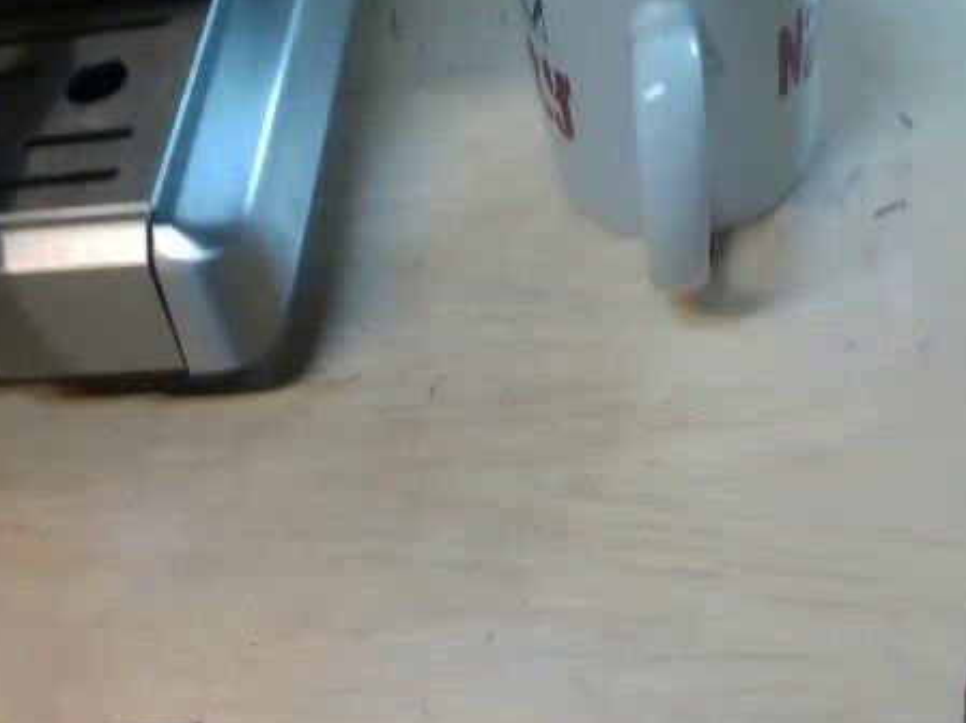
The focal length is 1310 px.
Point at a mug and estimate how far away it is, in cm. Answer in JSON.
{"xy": [674, 87], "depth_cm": 31.1}
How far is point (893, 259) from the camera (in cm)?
36.9
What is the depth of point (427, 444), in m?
0.36
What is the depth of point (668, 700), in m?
0.31
